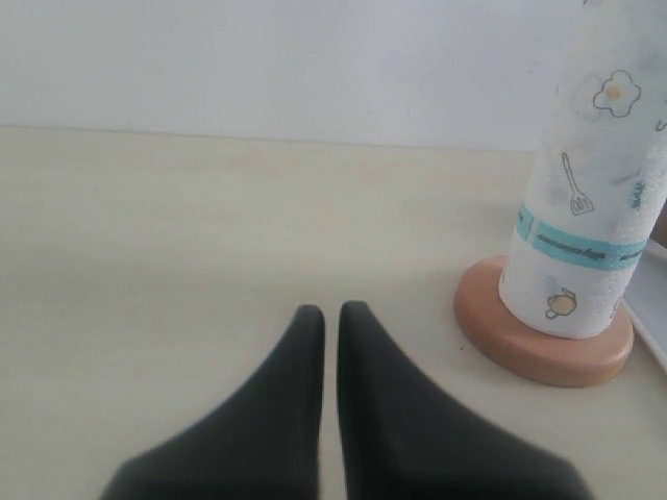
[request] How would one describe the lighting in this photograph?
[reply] Soft, even and slightly dim
[request] Depth to pixel (565,390), please. Answer in cm. Don't use digits.
[reply] Thirty-three centimetres
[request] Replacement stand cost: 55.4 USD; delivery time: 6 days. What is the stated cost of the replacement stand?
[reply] The stated cost of the replacement stand is 55.4 USD.
[request] Distance of pixel (640,400) from the lens (cm)? Don't use digits.
[reply] Thirty-three centimetres
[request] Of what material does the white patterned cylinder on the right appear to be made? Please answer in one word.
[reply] Paper
[request] In terms of distance from the camera, does pixel (534,42) exceed the roll at (595,208)? Return a boolean.
[reply] True
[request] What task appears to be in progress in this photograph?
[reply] The gripper appears to be positioned over a table near an upright patterned roll, but the exact task is not clear.
